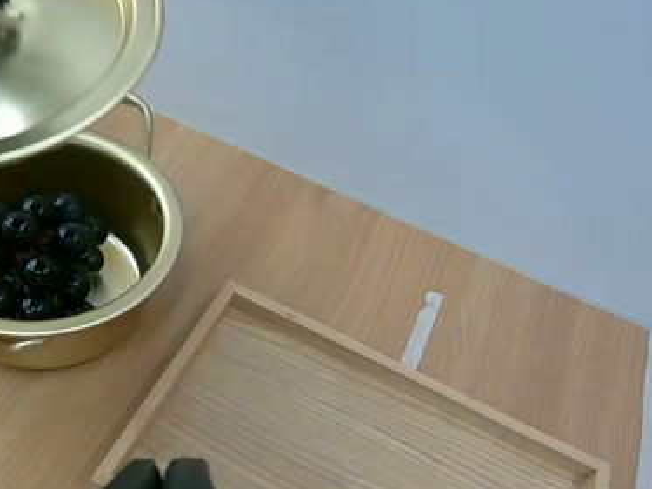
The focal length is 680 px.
[request] Which is closer to where the photo was taken from, the tray at (378, 475) or the spot at (385, 307)?
[reply] tray at (378, 475)
[request] Where in the image can you see a pot?
[reply] (39, 341)
